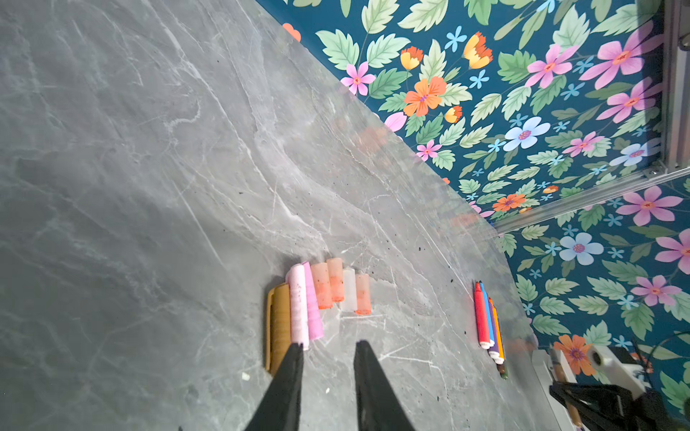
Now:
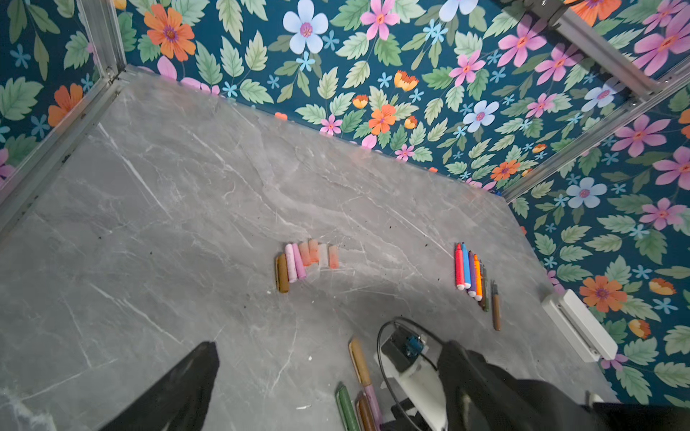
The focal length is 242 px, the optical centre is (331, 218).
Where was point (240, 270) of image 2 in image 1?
[183, 317]
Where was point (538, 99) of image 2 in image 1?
[585, 137]
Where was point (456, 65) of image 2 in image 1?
[543, 56]
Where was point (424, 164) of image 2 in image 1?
[440, 171]
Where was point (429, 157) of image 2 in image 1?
[449, 165]
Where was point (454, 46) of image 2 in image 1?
[558, 27]
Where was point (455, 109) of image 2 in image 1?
[507, 116]
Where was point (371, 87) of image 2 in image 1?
[434, 42]
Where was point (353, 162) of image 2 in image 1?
[380, 143]
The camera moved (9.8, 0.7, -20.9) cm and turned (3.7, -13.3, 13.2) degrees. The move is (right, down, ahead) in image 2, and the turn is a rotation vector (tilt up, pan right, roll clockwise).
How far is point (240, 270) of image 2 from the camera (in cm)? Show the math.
In image 1: (183, 317)
Lens distortion: small
With the camera's turn undone = (183, 317) rotated by (-3.7, 13.3, -13.2) degrees = (273, 349)
Disparity in y = 349 - 270 = 79 px
Pixels from centre = 349 - 218 = 131 px
Depth = (focal length · move down - pixels from centre · move ahead) / disparity = (242 · 0.7 - 131 · (-20.9)) / 79 = (169.4 - (-2737.9)) / 79 = 2907.3 / 79 = 36.8 cm
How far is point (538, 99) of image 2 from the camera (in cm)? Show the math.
In image 1: (585, 137)
Lens distortion: small, but non-square pixels can throw off triangulation
Estimated depth ≈ 63.2 cm
